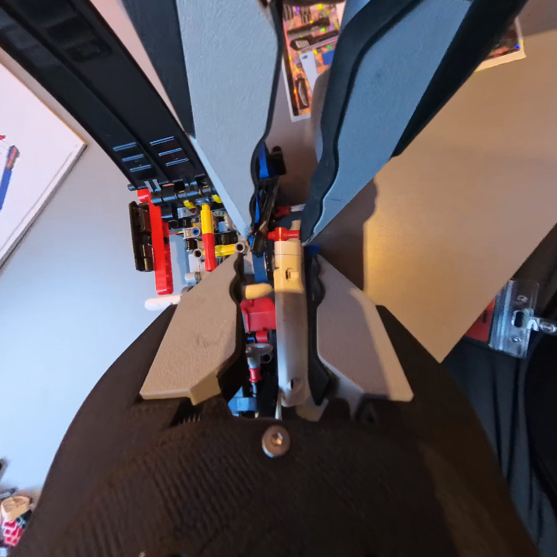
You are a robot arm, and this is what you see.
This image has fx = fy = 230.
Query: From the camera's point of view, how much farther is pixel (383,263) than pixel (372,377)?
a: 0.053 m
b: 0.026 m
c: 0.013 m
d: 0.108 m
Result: d
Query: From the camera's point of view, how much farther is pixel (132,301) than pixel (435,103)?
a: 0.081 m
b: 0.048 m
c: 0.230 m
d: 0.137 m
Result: d
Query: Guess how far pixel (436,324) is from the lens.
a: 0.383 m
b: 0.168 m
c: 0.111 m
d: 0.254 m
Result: b
